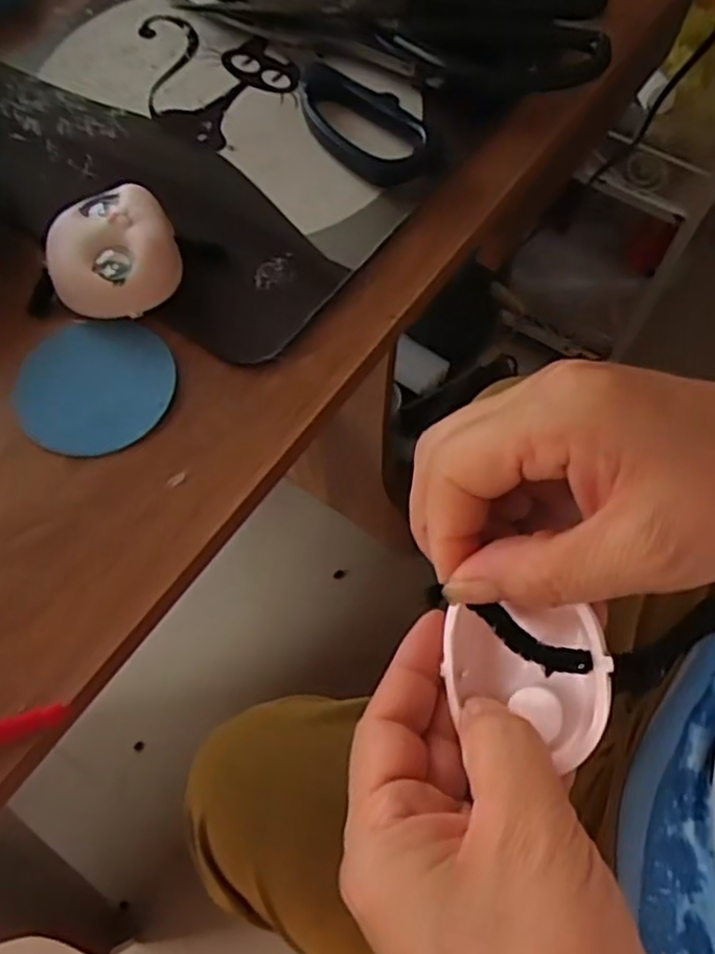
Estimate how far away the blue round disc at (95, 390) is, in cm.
26.0
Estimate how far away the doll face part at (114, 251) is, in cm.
27.3
